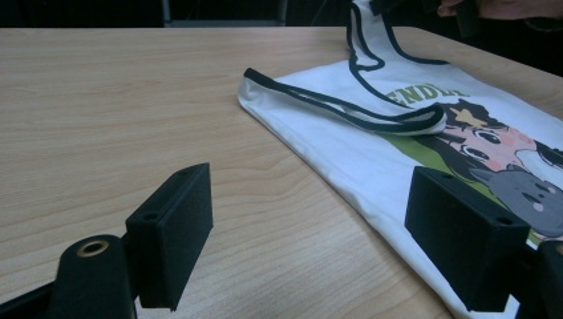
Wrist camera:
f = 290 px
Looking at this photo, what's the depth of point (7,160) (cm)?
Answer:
about 17.6 centimetres
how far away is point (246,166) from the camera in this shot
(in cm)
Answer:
about 19.9 centimetres
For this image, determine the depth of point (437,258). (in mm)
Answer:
about 86 millimetres
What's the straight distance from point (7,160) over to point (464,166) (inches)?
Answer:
about 12.6 inches
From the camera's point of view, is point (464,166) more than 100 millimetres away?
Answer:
yes
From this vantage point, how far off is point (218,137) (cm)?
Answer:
about 22.3 centimetres
